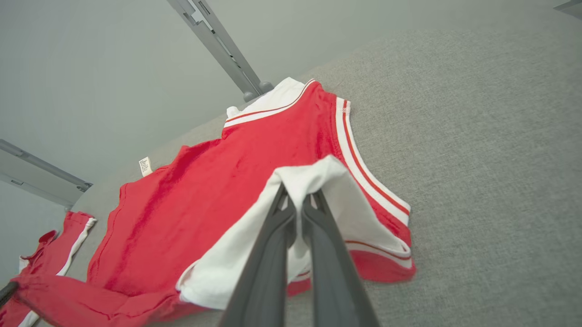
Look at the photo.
Of pixel (302, 154) and pixel (498, 311), is the latter farther from the camera?
A. Yes
B. No
-> B
Of pixel (434, 185) and pixel (98, 83), is the latter farther from the camera?
A. No
B. Yes
-> B
Of pixel (161, 215) and pixel (532, 225), is the latter farther from the camera?
A. No
B. Yes
-> A
What distance separates pixel (431, 245) from the camera?
A. 6.2 centimetres
B. 9.9 centimetres
C. 15.8 centimetres
D. 3.9 centimetres
-> C
